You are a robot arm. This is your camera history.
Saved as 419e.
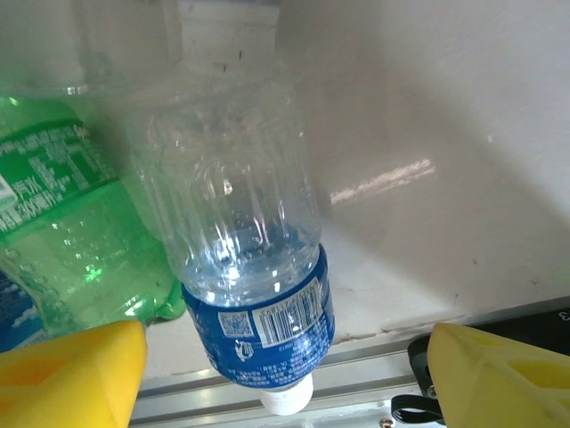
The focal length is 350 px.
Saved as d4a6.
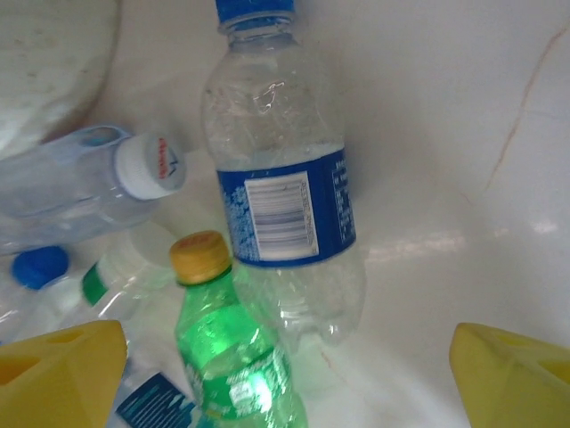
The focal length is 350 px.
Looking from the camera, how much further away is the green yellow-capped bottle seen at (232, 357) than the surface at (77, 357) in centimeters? 10.3 centimeters.
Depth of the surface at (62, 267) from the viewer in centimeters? Roughly 24.0 centimeters.
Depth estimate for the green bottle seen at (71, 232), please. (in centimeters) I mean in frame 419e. Somewhere near 13.5 centimeters.
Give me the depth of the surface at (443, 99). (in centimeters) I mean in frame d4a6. The camera is 15.1 centimeters from the surface at (443, 99).
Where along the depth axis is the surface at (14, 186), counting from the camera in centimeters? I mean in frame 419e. Roughly 12.4 centimeters.
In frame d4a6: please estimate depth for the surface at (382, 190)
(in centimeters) Around 17.5 centimeters.
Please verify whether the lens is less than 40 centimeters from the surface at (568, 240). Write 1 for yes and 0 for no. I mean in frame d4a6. 1
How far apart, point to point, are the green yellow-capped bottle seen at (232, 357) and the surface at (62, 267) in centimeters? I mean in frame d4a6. They're about 14.6 centimeters apart.
